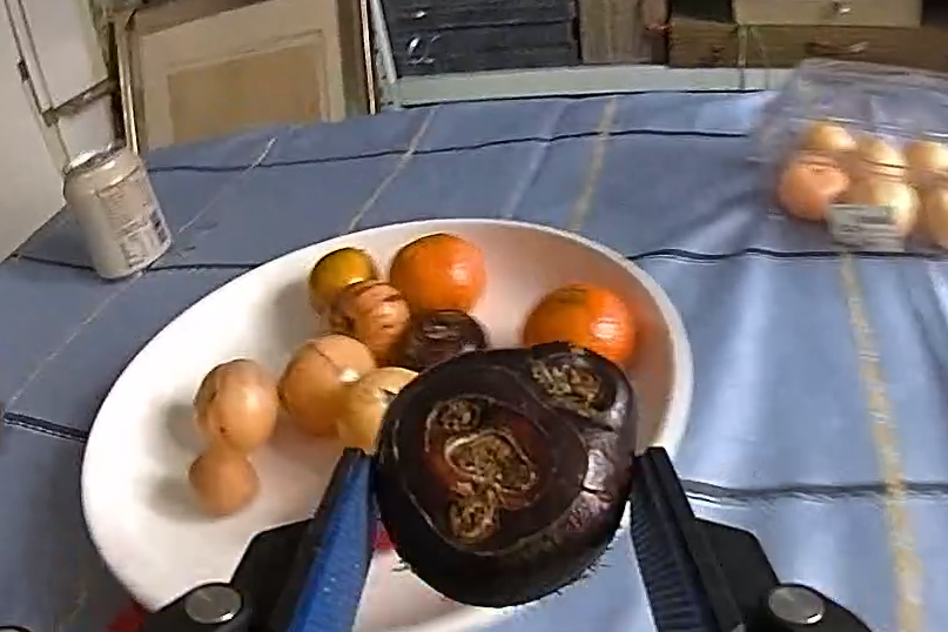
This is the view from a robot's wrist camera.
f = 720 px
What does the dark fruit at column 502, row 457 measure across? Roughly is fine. ~4 centimeters
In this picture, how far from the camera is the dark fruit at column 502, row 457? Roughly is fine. ~11 centimeters
